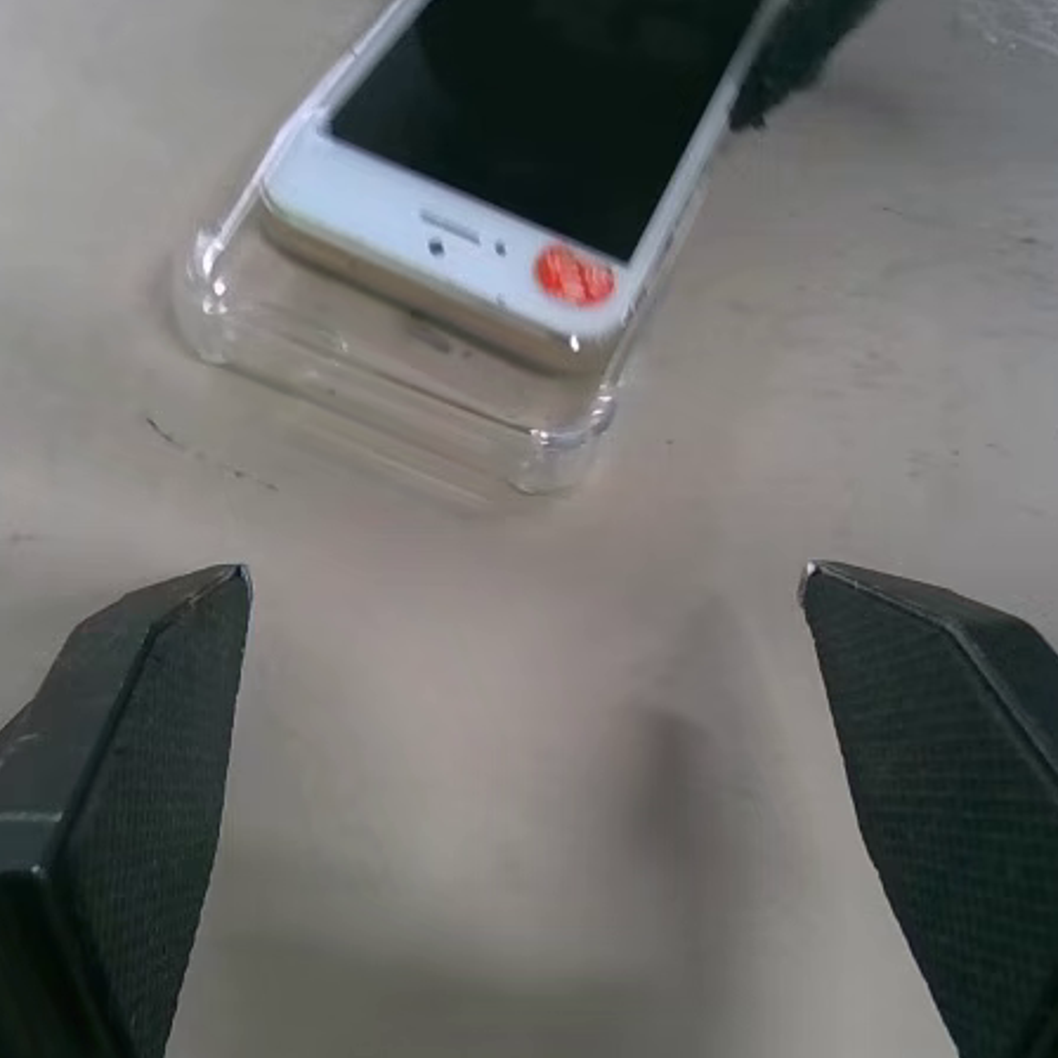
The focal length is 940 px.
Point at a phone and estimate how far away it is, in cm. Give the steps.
Pixel: (499, 166)
Edges: (361, 43), (697, 193)
Size in pixels = sqrt((697 - 361)**2 + (193 - 43)**2) = 368 px
Actual size ~ 5.6 cm
Distance from the camera = focal length * actual size / size in pixels = 940 * 5.6 / 368 = 14.3 cm
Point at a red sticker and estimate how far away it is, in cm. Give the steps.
Pixel: (572, 279)
Edges: (538, 260), (610, 296)
Size in pixels = sqrt((610 - 538)**2 + (296 - 260)**2) = 80 px
Actual size ~ 1.1 cm
Distance from the camera = focal length * actual size / size in pixels = 940 * 1.1 / 80 = 12.9 cm
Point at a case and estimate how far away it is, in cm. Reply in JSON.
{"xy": [461, 409], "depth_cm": 12.2}
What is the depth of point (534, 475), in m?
0.120
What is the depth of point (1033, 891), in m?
0.064
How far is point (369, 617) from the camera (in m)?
0.109
